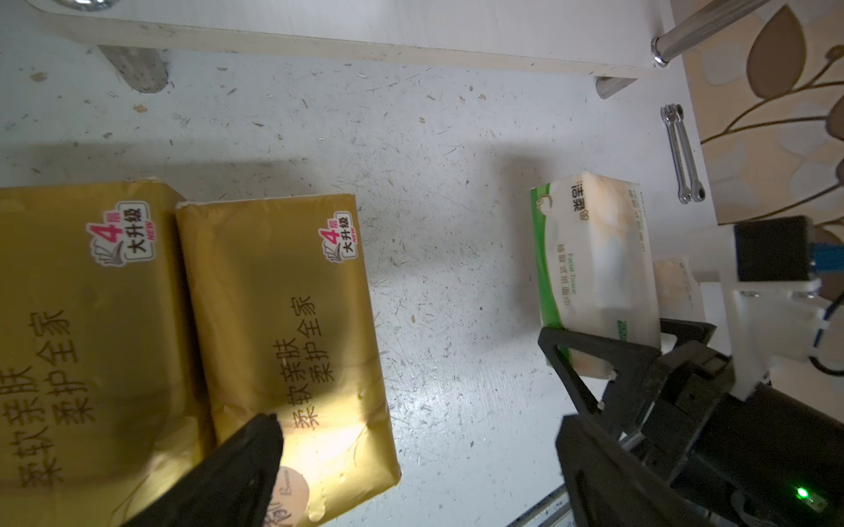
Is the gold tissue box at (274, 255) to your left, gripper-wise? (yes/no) Yes.
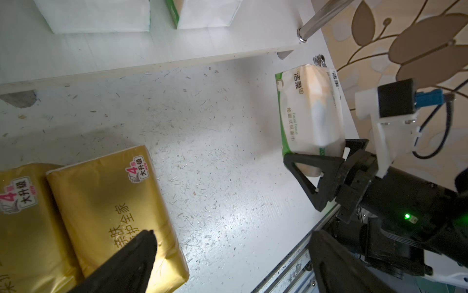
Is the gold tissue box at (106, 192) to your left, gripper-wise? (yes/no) Yes.
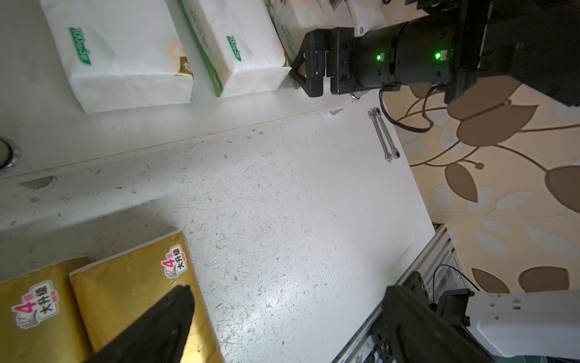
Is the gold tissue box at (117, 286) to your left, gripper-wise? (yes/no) Yes.
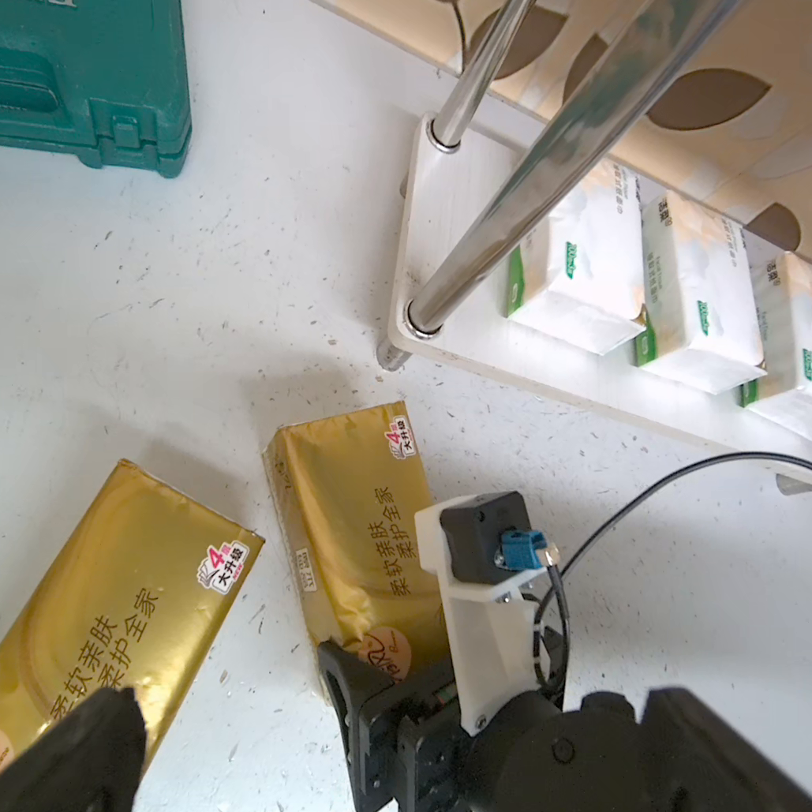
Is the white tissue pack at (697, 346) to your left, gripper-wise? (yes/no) No.
